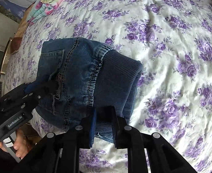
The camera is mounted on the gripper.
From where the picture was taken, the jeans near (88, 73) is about 11.6 cm away.
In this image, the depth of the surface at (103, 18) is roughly 18.8 cm.
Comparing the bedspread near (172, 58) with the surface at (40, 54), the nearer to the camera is the bedspread near (172, 58).
